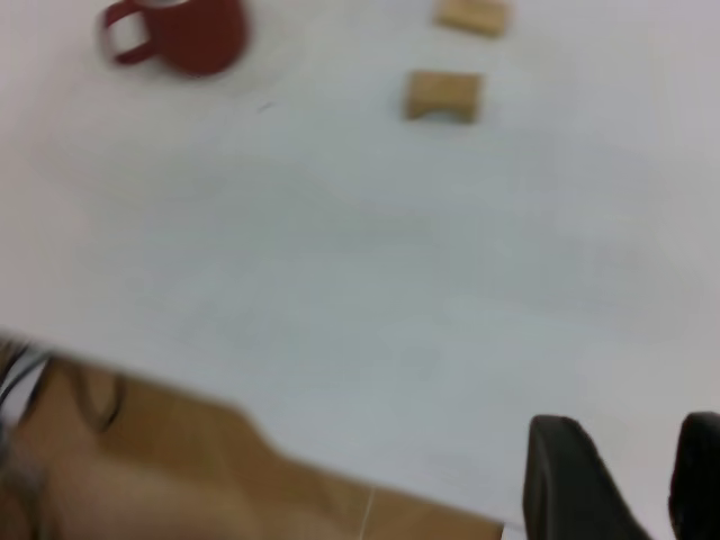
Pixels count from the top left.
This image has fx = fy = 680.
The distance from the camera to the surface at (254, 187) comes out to 58 centimetres.
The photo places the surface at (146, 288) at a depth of 55 centimetres.
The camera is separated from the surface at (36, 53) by 64 centimetres.
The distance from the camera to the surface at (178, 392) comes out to 51 centimetres.
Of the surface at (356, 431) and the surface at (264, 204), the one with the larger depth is the surface at (264, 204).
